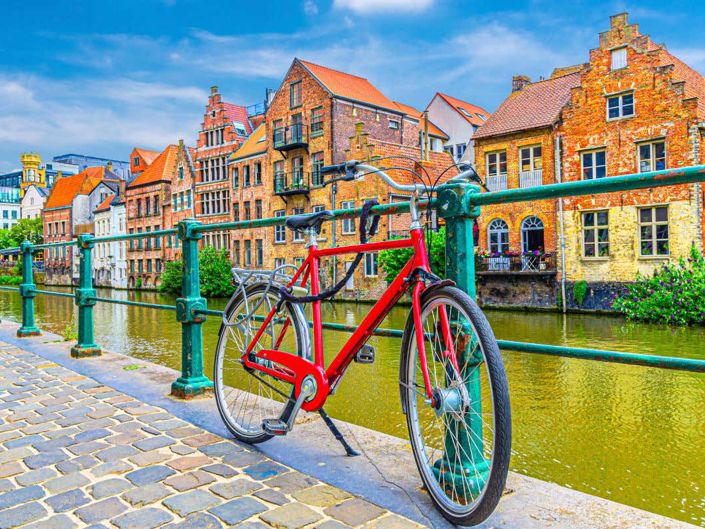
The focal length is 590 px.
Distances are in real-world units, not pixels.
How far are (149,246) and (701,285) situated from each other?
38.8 metres

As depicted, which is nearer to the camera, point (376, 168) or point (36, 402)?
point (376, 168)

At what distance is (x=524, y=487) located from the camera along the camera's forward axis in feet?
8.25

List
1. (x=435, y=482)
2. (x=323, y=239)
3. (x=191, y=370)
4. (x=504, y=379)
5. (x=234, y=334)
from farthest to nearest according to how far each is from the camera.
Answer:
1. (x=323, y=239)
2. (x=191, y=370)
3. (x=234, y=334)
4. (x=435, y=482)
5. (x=504, y=379)

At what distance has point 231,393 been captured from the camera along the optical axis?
370 cm

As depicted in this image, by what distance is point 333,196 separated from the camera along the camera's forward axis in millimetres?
32982

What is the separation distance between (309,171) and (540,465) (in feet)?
100

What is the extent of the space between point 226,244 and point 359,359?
125 feet

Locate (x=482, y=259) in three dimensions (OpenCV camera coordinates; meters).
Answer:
(6.00, -0.23, 27.65)

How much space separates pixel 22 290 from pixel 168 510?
6709 millimetres

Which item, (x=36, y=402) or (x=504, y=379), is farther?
(x=36, y=402)

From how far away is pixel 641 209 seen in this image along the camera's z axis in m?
23.8

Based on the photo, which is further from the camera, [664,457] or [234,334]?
[664,457]

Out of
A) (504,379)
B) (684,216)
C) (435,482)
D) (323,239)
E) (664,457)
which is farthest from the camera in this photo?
(323,239)

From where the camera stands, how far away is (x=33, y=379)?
5051 mm

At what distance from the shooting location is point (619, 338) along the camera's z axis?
53.7ft

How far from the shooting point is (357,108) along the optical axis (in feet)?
115

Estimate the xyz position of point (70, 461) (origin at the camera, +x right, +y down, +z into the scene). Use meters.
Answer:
(-1.45, 1.01, 3.00)

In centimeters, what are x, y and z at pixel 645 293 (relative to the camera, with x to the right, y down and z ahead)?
(1071, 105, 2196)

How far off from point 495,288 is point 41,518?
25.8 meters

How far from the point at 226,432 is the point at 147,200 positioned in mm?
48265

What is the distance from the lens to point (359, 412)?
26.0 feet

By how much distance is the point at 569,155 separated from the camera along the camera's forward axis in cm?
2606
